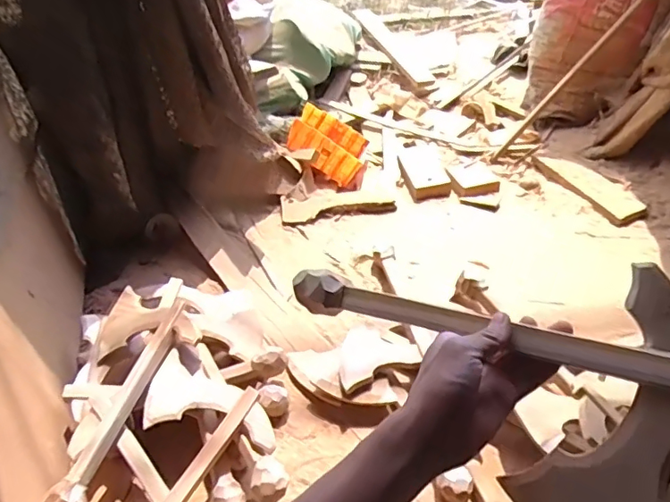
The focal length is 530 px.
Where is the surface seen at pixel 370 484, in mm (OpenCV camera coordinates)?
(25, 168, 380)

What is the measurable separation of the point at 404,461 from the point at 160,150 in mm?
1101

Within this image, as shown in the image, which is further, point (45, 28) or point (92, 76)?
point (92, 76)

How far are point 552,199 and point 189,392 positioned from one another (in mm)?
1007

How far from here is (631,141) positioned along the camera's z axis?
1.379 metres

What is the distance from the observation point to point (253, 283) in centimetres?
123.0

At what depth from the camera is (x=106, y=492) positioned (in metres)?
0.851

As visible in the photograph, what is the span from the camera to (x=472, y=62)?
1942 mm

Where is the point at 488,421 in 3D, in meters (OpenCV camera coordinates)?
(0.121, 0.134, 0.414)

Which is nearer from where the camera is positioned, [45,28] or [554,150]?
[45,28]

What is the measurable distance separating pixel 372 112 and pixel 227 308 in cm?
90.8

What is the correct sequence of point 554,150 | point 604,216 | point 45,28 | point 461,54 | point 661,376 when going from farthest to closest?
point 461,54 > point 554,150 > point 604,216 > point 45,28 > point 661,376

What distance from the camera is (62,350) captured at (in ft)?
3.242

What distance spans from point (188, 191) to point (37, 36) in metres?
0.479

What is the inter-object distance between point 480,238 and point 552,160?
360 millimetres

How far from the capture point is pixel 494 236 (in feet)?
4.217

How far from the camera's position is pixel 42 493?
0.754 meters

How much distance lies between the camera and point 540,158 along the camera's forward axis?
1466 millimetres

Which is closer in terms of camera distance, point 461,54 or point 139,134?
point 139,134

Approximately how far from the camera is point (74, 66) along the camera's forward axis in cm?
110.3

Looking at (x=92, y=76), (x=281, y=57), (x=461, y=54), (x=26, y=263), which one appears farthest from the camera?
(x=461, y=54)

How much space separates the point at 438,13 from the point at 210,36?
1506 mm

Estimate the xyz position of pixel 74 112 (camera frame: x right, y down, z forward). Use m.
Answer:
(-0.576, -0.307, 1.164)
